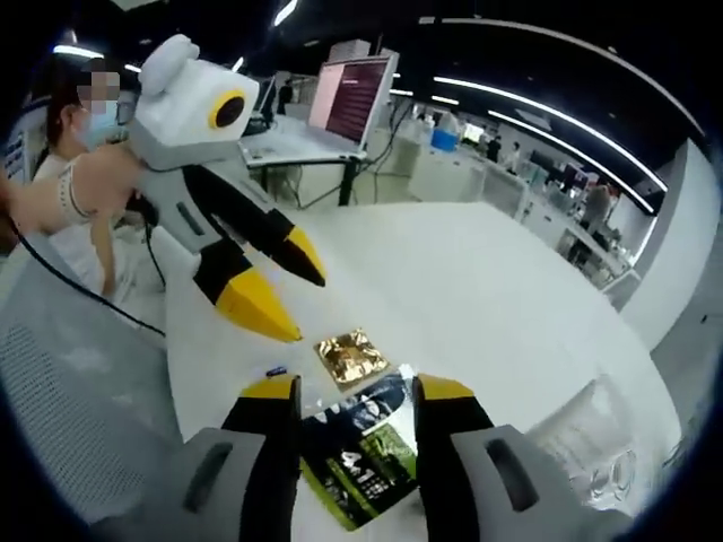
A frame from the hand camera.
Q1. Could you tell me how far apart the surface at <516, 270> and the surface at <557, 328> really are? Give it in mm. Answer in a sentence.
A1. The segment joining the surface at <516, 270> and the surface at <557, 328> has a length of 194 mm.

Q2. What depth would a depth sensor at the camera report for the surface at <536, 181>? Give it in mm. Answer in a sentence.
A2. From the viewpoint of this photo, the surface at <536, 181> is 3838 mm away.

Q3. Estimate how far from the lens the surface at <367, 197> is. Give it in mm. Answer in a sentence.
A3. The z-distance from the camera to the surface at <367, 197> is 2700 mm.

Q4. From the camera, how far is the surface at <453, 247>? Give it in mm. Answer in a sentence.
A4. The camera sees the surface at <453, 247> at a depth of 522 mm.

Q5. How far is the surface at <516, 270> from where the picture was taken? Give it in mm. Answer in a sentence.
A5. Measured from the camera, the surface at <516, 270> is 515 mm away.

